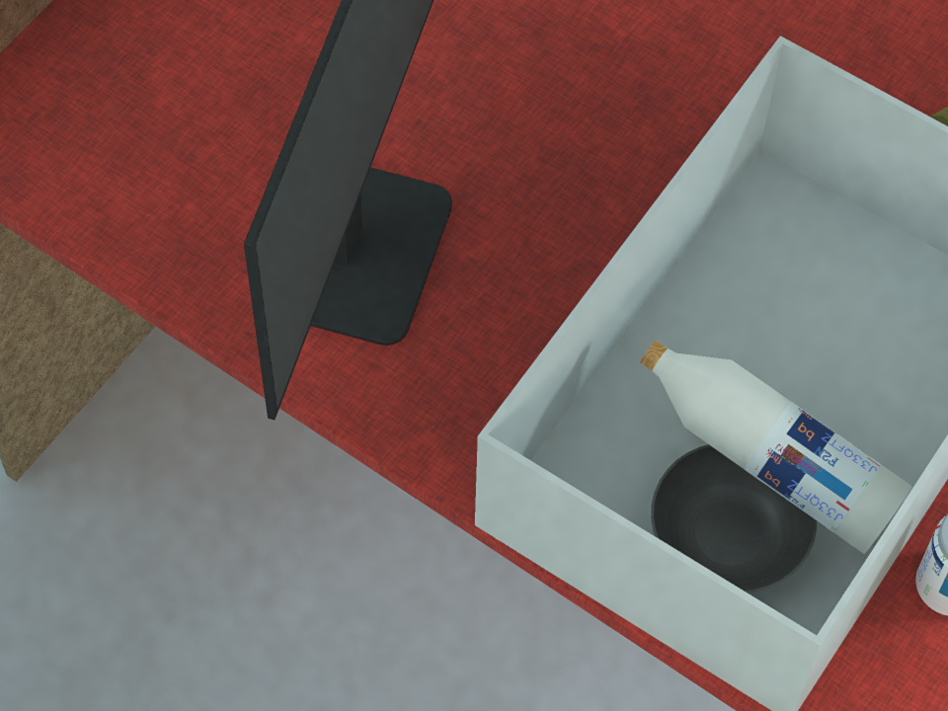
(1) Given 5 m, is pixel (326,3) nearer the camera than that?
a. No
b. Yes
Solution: b. Yes
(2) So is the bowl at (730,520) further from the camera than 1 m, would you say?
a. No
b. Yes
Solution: b. Yes
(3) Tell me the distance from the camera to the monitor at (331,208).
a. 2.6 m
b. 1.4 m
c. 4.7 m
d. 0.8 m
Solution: a. 2.6 m
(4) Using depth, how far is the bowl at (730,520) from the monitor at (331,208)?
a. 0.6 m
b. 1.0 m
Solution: a. 0.6 m
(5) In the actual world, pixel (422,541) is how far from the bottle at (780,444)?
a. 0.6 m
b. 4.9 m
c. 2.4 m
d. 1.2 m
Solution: d. 1.2 m
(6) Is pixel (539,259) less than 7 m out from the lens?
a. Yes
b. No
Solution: a. Yes
